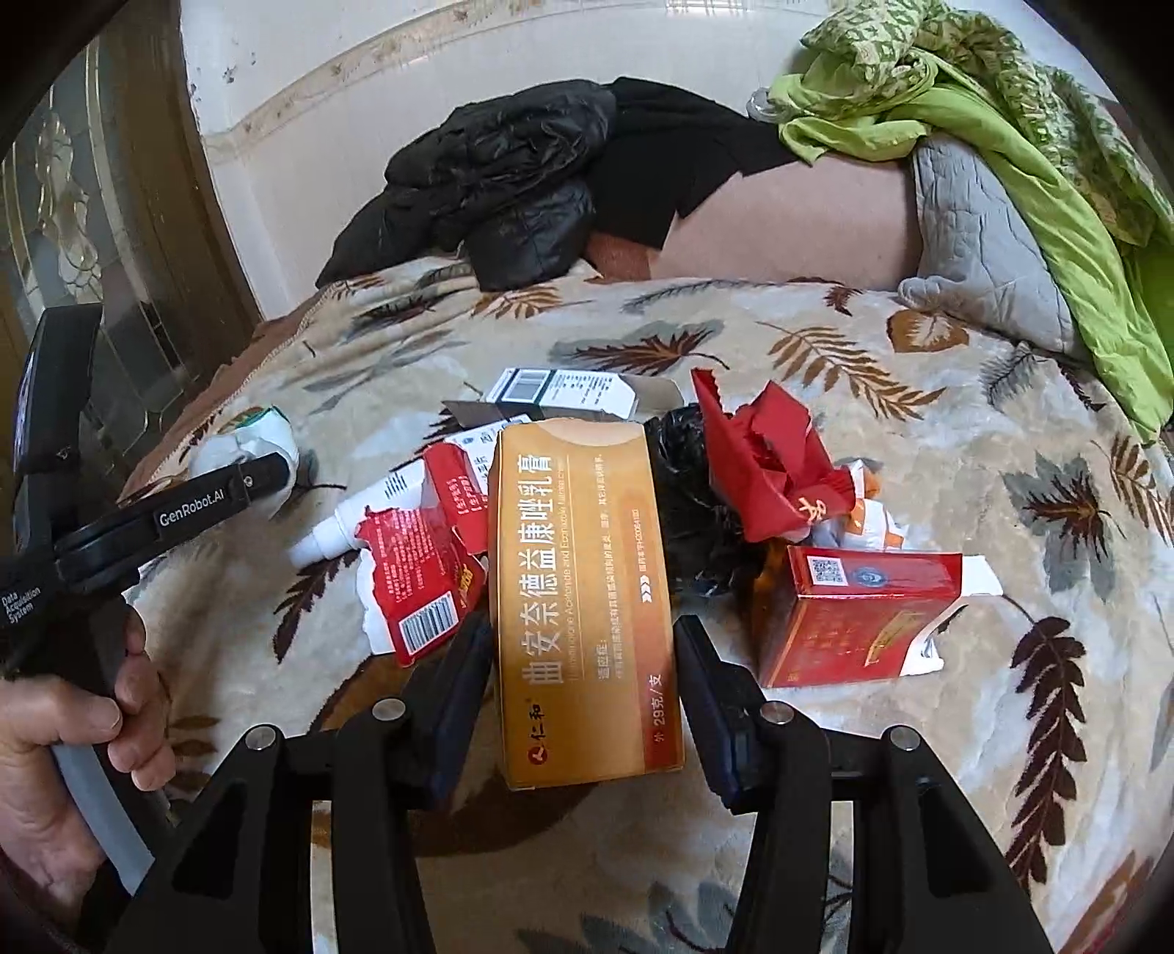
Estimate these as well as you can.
the red carton at (833, 614) depth value (inches) = 4.8
the orange medicine box at (577, 561) span across (inches) = 1.8
distance between the red carton at (833, 614) and the orange medicine box at (577, 561) (inches) = 3.3
